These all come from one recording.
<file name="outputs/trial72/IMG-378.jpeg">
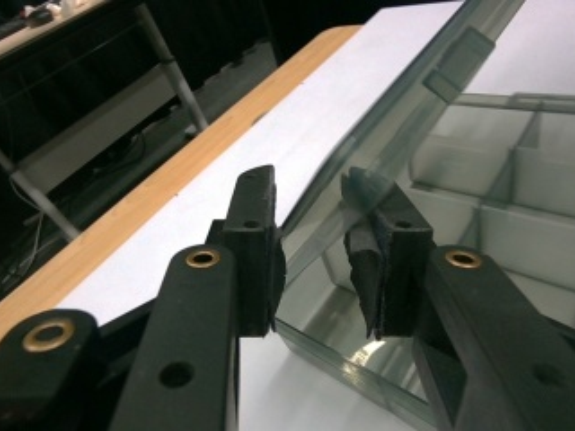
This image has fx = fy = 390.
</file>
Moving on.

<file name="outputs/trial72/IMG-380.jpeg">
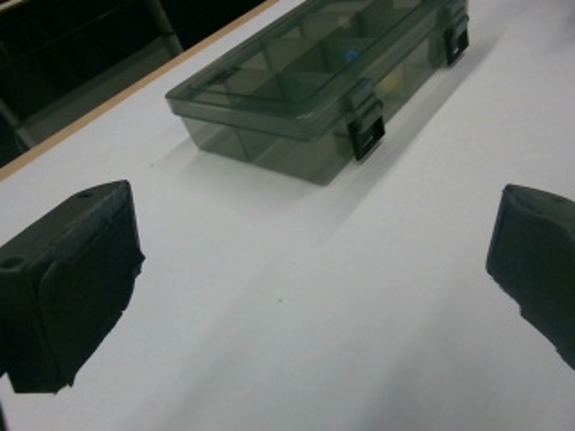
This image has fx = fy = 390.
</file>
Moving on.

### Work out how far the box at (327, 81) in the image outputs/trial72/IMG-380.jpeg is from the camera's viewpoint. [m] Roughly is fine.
~0.2 m

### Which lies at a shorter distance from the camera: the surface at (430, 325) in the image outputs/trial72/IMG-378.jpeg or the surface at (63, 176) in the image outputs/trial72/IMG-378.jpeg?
The surface at (430, 325) in the image outputs/trial72/IMG-378.jpeg

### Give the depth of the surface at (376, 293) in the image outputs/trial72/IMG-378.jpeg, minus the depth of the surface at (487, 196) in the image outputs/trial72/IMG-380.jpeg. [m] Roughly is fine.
-0.1 m

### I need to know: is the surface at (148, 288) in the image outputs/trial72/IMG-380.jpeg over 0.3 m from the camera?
No

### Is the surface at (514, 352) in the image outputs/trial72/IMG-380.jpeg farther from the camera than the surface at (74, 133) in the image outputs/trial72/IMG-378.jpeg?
No

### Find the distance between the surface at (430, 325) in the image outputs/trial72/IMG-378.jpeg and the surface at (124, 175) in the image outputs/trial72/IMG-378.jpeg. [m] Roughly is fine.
~2.0 m

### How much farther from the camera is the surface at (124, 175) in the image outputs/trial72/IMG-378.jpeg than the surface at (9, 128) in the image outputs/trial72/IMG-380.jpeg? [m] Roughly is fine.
0.5 m

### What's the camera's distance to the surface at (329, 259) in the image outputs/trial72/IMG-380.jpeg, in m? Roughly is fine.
~0.2 m

